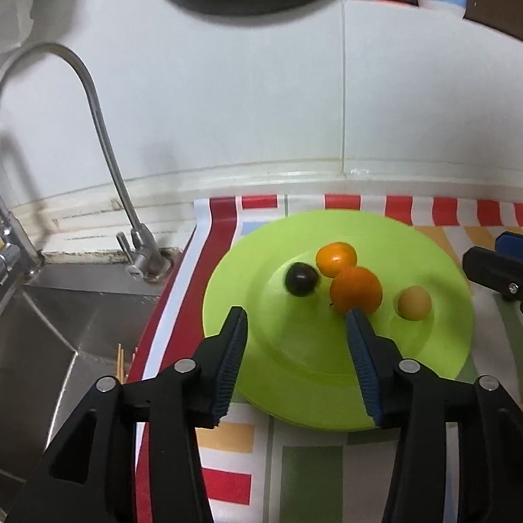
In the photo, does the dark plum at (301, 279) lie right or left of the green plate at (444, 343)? Left
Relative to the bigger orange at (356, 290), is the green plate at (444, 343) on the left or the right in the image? Right
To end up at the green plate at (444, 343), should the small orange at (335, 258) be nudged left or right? Right
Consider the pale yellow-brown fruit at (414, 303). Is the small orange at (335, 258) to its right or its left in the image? Left
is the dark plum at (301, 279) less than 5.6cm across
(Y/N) Y
